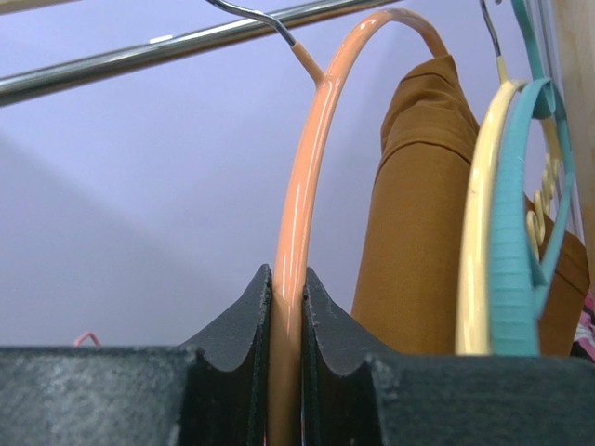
* **range to the spot at (x=333, y=247):** 79.7 centimeters
* **greater camera distance (the spot at (x=325, y=347), the spot at (x=238, y=290)):** the spot at (x=238, y=290)
* **depth order the spot at (x=64, y=255) vs the spot at (x=591, y=94) - farther:** the spot at (x=64, y=255)
* **real distance the spot at (x=158, y=193) to the spot at (x=333, y=247):** 34.4 centimeters
* **depth at the spot at (x=158, y=193):** 68.7 centimeters
